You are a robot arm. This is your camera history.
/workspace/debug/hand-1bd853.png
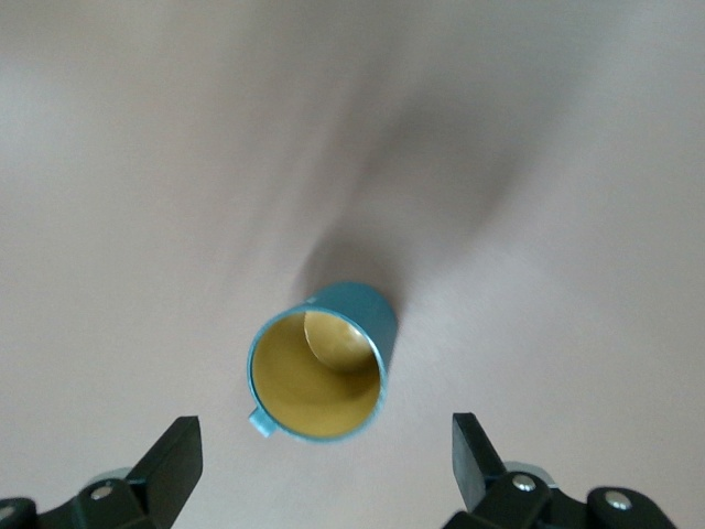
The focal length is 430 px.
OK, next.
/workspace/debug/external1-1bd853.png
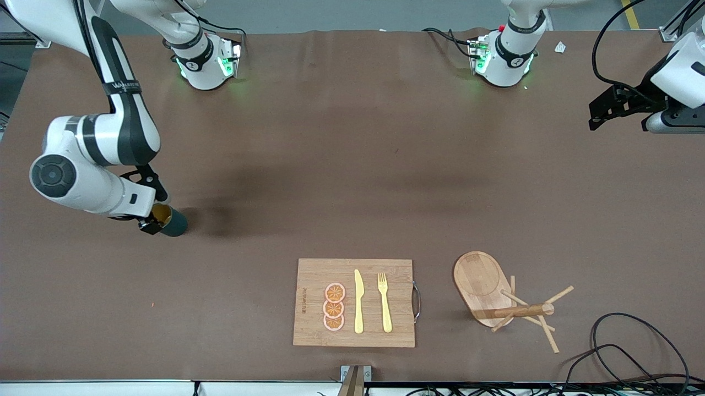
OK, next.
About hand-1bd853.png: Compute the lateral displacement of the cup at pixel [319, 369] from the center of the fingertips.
left 1.4 cm
